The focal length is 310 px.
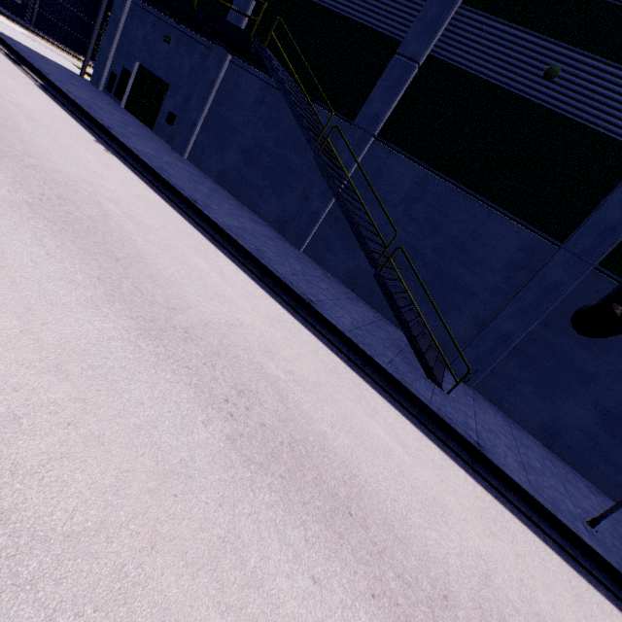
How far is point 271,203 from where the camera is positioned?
13.4m

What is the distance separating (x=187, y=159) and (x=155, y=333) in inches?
555

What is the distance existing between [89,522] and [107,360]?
65.4 inches

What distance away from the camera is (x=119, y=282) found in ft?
15.1

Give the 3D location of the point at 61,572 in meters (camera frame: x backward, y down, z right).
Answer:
(-1.91, 1.61, -1.53)

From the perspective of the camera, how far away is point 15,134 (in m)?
6.79

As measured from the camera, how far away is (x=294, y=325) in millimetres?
7027

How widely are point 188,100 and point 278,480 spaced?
17.6 meters

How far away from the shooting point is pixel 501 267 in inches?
389

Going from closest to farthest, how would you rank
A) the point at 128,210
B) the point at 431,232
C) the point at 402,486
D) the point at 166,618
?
1. the point at 166,618
2. the point at 402,486
3. the point at 128,210
4. the point at 431,232

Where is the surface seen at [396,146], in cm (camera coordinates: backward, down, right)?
(-1102, -583, 301)

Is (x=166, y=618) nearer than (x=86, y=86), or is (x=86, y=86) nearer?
(x=166, y=618)

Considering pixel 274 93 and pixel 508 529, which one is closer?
pixel 508 529

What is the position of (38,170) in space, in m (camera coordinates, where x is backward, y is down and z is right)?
(-6.04, -2.73, -5.30)

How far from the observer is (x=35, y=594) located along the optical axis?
1785mm

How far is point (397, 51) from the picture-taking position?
10.6 meters

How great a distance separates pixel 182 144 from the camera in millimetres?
15062

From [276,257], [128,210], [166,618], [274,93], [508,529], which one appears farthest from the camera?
[274,93]

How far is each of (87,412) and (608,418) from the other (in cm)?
1249

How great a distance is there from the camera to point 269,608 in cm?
237

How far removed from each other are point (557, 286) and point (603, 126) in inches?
177

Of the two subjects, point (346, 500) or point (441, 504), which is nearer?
point (346, 500)

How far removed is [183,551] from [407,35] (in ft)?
47.0
